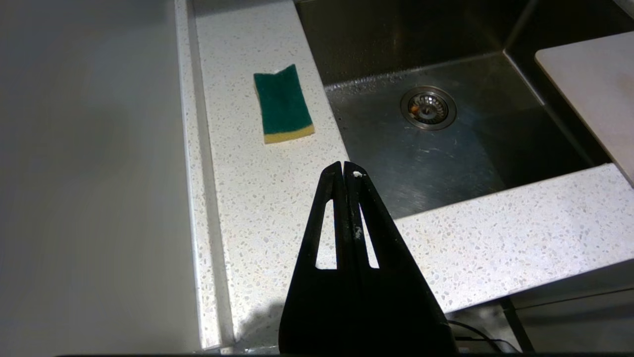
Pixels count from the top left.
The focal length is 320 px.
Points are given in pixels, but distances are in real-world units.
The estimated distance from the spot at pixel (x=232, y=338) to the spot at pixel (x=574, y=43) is 24.8 inches.
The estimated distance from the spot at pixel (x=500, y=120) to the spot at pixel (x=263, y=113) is 20.2 inches.
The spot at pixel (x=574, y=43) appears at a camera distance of 19.6 inches.
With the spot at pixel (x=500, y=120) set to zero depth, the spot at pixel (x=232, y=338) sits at -14.9 inches.
